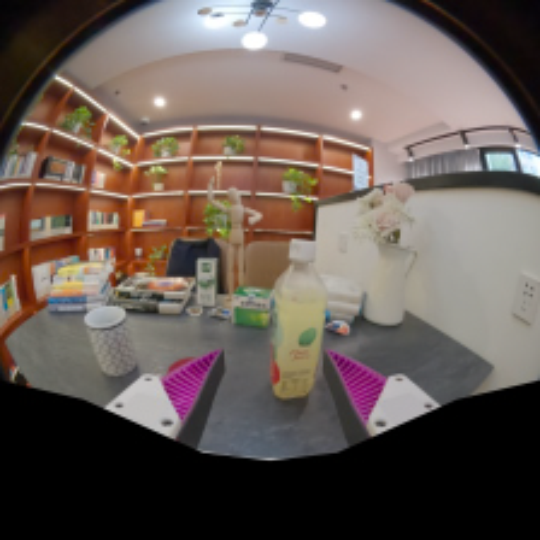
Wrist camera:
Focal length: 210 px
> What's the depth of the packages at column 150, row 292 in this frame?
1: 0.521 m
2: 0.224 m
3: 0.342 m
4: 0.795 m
1
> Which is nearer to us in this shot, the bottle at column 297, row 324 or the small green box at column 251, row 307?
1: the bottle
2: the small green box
1
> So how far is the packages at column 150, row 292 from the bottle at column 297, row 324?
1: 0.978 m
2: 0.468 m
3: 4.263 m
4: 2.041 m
2
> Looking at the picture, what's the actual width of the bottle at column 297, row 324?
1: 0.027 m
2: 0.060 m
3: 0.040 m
2
